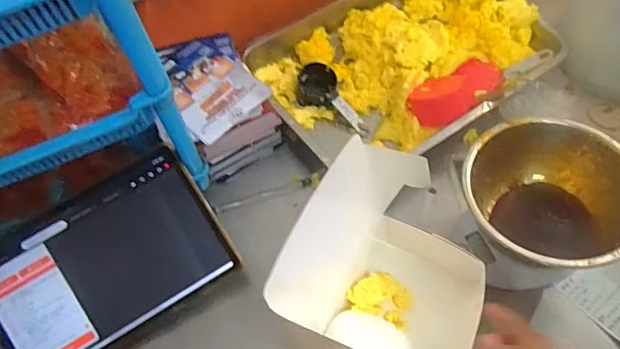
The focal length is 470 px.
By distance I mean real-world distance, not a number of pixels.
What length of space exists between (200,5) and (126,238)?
34.4 centimetres

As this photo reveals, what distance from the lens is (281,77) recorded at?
2.231 ft

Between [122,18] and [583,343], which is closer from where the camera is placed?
[122,18]

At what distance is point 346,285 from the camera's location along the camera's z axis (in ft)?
1.611

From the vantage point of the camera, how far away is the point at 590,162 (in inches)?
19.28

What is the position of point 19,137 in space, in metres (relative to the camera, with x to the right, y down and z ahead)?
(-0.283, -0.035, 0.476)

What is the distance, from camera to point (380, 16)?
0.699m

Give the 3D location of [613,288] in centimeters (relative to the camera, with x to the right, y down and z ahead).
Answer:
(32.6, 12.2, 48.7)

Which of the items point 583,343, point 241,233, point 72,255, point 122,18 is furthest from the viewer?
point 241,233

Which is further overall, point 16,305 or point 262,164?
point 262,164

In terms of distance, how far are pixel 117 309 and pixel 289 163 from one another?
27.6 centimetres

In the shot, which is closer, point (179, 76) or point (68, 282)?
point (68, 282)

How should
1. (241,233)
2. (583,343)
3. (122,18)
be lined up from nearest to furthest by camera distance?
(122,18)
(583,343)
(241,233)

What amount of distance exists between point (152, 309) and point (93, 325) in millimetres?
61

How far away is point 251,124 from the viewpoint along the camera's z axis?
0.588 m

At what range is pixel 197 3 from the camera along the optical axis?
673mm

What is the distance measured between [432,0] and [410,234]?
40.2 cm

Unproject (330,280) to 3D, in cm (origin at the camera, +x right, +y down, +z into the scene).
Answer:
(2.0, 10.5, 45.8)

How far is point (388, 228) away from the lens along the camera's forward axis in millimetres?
543

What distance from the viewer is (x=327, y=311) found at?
0.466 metres

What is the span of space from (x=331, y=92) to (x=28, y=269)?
16.44 inches

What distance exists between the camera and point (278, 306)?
371 millimetres

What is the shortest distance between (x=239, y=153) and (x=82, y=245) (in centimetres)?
20.7
